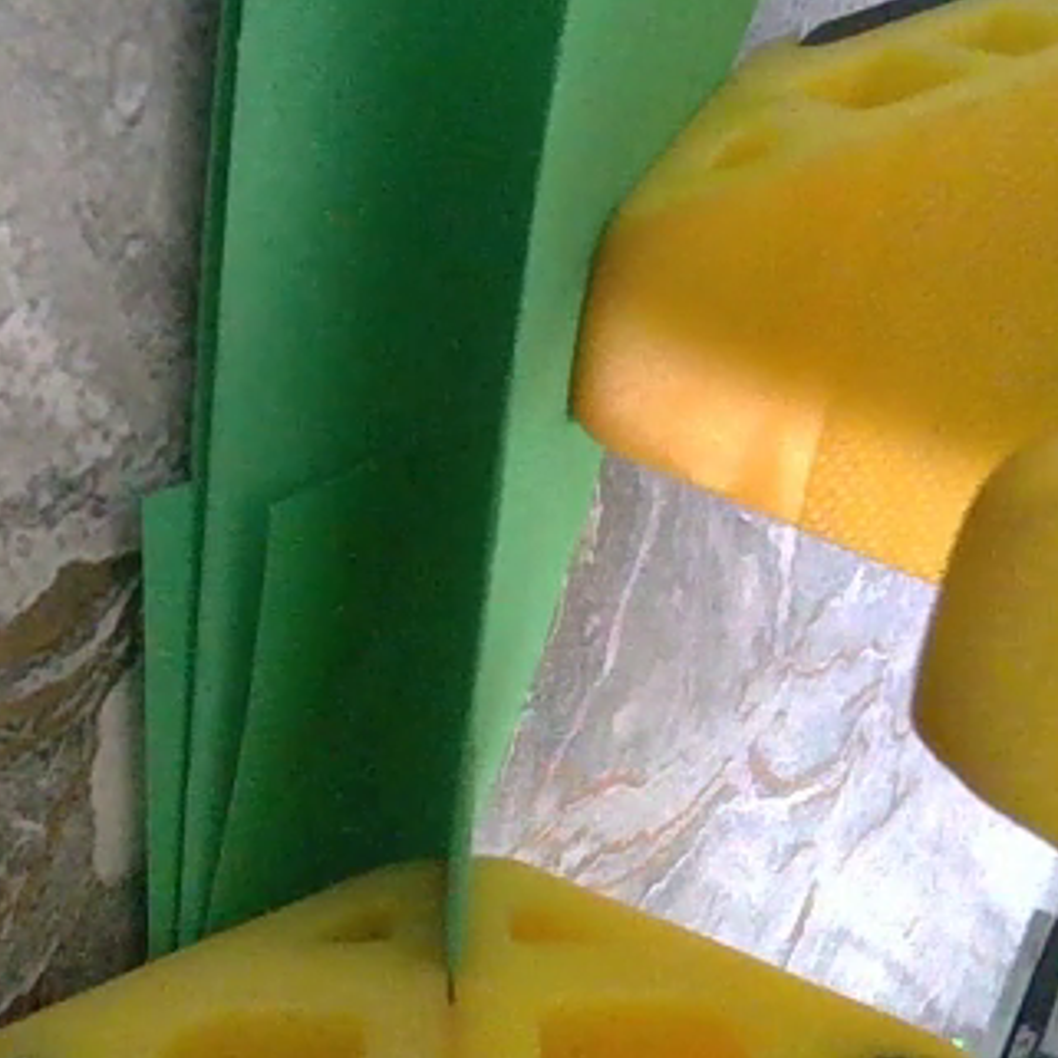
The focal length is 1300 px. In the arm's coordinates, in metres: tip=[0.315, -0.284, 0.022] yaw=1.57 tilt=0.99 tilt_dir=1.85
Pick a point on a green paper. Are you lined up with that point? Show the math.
Green paper: at (377, 149)
Spot straight below the gripper: (357, 899)
Error right in the image ≈ -0.005 m
Error up in the image ≈ 0.055 m
Image right, in the arm's axes = (cos(yaw), sin(yaw)) = (cos(1.57), sin(1.57)) = (0.001, 1.000)
Image up, in the arm's axes = (-sin(yaw), cos(yaw)) = (-1.000, 0.001)
Move = error right × image right + error up × image up = -0.005 × (0.001, 1.000) + 0.055 × (-1.000, 0.001) = (-0.055, -0.005) m
Target = tip + move = (0.315, -0.284) + (-0.055, -0.005) = (0.260, -0.289) m
Distance to move = √((-0.055)² + (-0.005)²) = 0.055 m
Lined up (within 0.02 m)? 0.055 ≥ 0.02, so no
